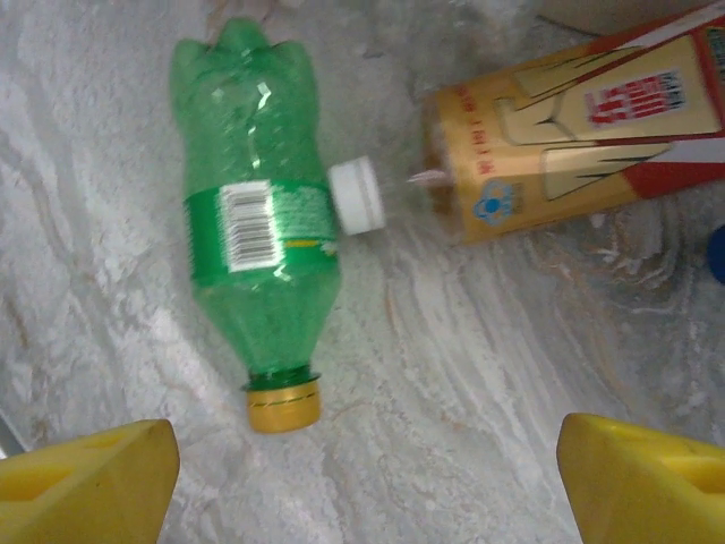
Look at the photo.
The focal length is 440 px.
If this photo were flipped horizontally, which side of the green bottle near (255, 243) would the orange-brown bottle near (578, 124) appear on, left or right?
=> left
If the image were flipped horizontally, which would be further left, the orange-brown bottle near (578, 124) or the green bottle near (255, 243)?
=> the orange-brown bottle
